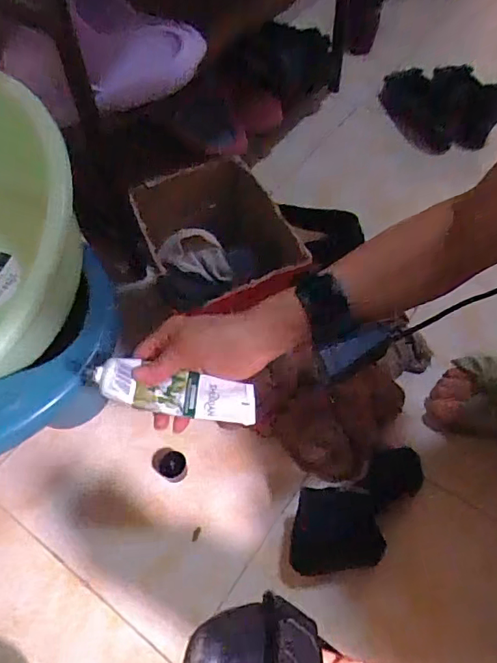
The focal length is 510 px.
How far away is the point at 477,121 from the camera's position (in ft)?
2.900

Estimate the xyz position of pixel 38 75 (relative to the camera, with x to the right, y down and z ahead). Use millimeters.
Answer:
(-220, -268, 528)

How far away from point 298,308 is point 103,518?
32.7 cm

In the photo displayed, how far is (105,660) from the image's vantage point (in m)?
0.483

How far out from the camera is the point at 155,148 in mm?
666

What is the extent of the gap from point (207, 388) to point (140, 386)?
2.36 inches

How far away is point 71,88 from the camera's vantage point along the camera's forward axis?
53.4 cm

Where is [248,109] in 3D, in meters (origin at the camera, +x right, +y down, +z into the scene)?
(-0.001, -0.369, 0.841)

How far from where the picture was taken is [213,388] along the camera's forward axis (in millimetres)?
455

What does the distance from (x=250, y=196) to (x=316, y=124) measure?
16.06 inches

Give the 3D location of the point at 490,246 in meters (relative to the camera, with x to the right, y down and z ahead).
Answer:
(0.202, -0.071, 0.426)

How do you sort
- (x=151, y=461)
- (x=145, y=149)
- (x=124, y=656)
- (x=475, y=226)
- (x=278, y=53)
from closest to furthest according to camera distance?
(x=475, y=226), (x=124, y=656), (x=151, y=461), (x=145, y=149), (x=278, y=53)

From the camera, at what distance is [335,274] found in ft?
1.448

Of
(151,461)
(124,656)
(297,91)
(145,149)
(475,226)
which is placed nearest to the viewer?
(475,226)

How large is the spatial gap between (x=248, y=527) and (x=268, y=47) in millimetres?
722

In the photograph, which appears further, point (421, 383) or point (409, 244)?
point (421, 383)

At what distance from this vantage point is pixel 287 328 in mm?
427

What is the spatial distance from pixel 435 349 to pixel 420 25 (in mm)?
959

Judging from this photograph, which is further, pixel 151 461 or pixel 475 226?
pixel 151 461

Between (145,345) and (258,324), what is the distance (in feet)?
0.345

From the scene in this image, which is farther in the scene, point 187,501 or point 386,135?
point 386,135

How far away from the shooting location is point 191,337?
419mm

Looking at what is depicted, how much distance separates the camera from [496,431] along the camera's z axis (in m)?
0.582
